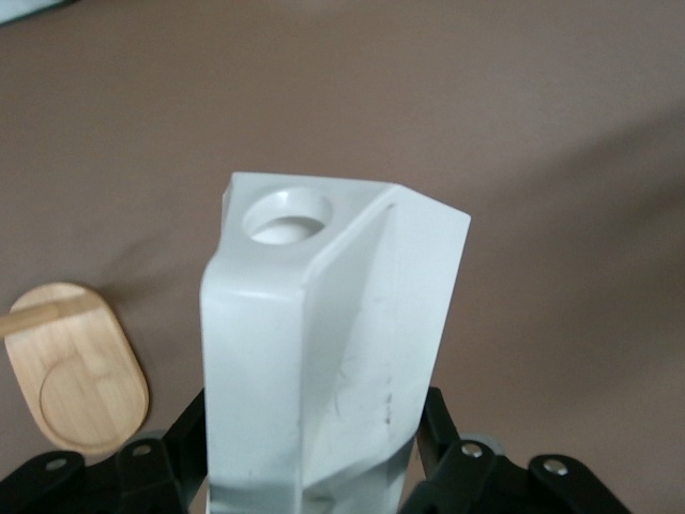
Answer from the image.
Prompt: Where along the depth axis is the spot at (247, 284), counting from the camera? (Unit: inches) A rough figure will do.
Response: 3 in

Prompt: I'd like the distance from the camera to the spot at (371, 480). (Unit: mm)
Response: 128 mm

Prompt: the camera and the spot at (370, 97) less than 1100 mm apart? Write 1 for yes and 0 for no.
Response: 1

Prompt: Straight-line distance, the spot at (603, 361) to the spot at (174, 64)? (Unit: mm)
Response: 675 mm

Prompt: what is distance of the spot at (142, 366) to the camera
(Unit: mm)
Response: 522 mm

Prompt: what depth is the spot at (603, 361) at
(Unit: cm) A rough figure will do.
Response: 56 cm

